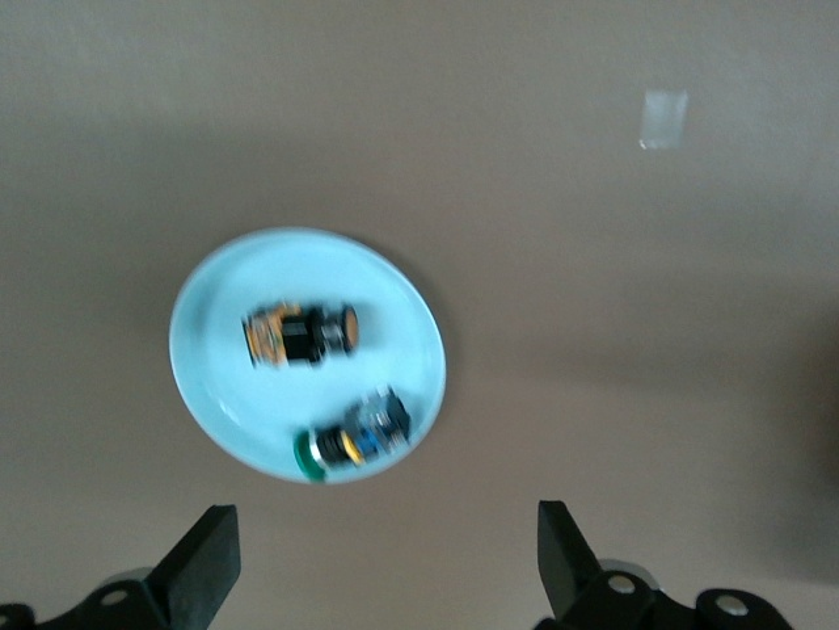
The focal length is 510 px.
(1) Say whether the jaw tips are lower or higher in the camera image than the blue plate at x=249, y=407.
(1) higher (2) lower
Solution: 2
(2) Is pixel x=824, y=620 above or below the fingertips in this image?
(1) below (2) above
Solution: 1
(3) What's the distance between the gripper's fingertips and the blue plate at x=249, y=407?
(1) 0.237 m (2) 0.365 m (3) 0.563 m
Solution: 1
